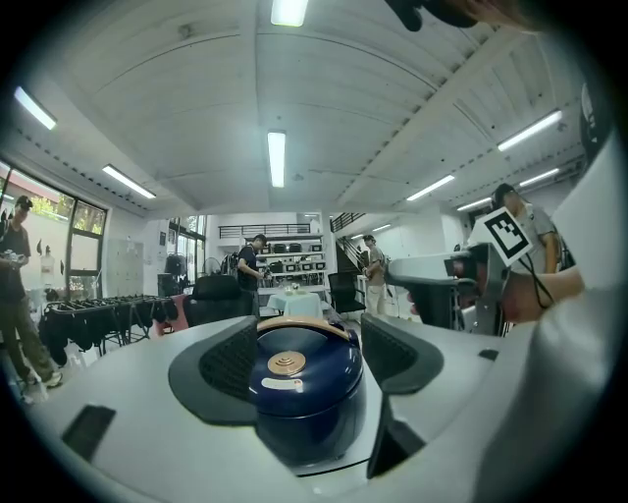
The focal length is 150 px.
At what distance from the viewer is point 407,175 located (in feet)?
8.812

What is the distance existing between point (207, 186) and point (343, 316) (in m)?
3.914

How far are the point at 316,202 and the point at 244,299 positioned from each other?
337.9cm

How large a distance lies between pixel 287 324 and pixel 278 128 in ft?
6.984

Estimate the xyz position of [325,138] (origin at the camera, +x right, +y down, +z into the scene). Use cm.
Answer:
(17.9, -152.0, 179.9)

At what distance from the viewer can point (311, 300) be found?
7.846 feet

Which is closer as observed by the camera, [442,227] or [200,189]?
[200,189]

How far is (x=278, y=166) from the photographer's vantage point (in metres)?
1.845

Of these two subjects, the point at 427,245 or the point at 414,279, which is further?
the point at 427,245

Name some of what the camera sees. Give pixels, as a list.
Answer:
- cooker (305, 388)

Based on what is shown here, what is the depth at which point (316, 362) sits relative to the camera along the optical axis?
0.200 metres

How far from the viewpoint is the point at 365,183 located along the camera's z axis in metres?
2.886

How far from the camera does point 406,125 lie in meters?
1.449

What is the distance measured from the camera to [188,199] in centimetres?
270.1

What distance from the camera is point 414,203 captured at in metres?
4.261

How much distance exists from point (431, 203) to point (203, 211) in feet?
22.240

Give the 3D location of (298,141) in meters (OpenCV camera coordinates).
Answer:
(-0.194, -1.481, 1.838)

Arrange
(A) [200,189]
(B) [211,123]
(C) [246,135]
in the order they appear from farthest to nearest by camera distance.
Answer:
(A) [200,189] → (C) [246,135] → (B) [211,123]
